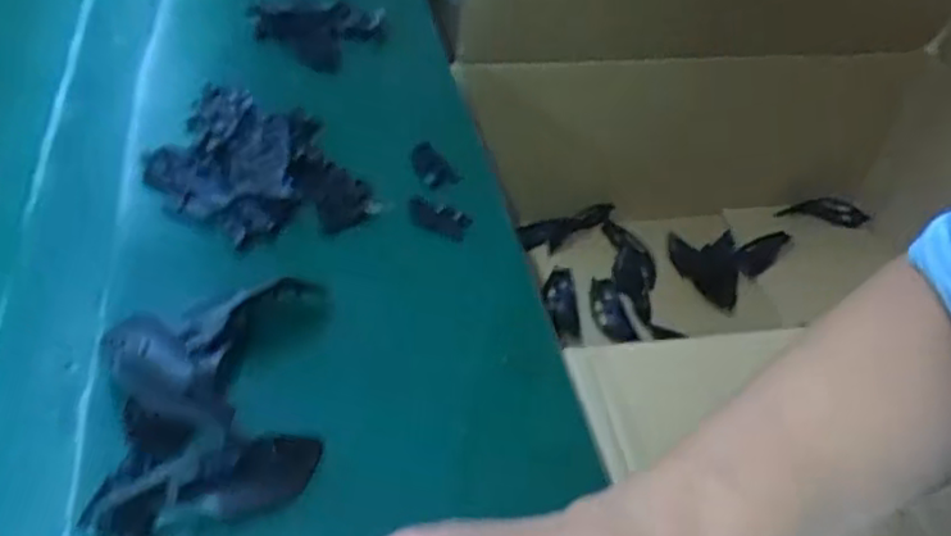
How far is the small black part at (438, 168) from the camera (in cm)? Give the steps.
Edges: (420, 142), (453, 184)
Actual size ≈ 3.8 cm
Size in the image = √((453 − 420)² + (184 − 142)²) = 53 px
Focal length ≈ 810 px
Depth = focal length × actual size / size in the image = 810 × 3.8 / 53 = 58.1 cm
